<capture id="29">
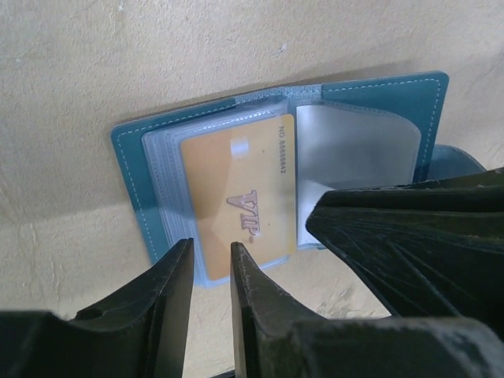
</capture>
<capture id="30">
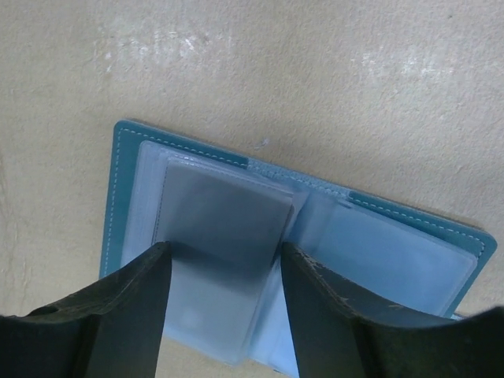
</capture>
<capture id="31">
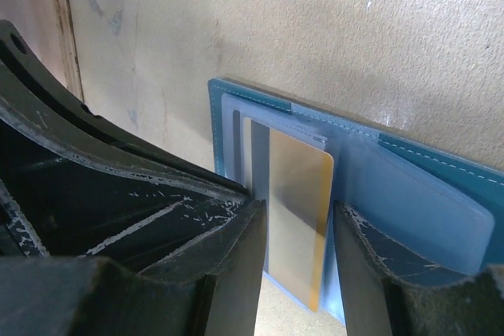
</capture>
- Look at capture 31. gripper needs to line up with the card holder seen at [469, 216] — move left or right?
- Right
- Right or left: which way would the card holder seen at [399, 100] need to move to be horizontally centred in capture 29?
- Left
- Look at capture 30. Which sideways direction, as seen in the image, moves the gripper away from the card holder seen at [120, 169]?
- Right
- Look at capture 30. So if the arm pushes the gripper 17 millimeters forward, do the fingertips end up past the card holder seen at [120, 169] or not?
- No
